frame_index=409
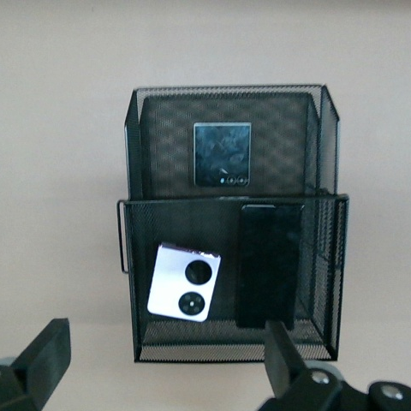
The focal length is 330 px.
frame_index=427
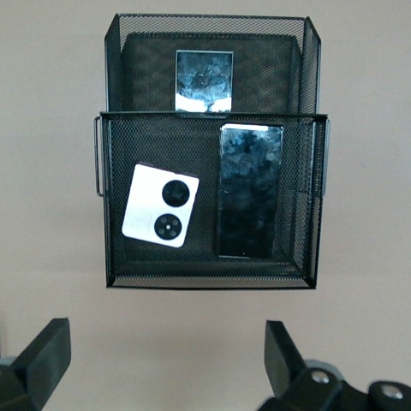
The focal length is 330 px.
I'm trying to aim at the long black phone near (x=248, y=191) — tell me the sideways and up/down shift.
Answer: 3.1 in to the right and 2.0 in up, then it's aligned.
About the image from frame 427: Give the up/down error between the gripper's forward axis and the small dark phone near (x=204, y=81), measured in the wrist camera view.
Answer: Just 7.5 in up.
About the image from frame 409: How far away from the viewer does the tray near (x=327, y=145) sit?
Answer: Roughly 16.1 in from the viewpoint.
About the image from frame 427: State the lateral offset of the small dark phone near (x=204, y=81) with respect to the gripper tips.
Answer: Looks like 1.1 in to the right.
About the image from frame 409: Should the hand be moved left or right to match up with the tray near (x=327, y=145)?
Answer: For the tray near (x=327, y=145), it's right.
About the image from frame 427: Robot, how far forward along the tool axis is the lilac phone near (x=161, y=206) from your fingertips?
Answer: 8.8 in from the fingertips.
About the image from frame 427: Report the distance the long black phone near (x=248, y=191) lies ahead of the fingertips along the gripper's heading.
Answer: 8.9 in or so.
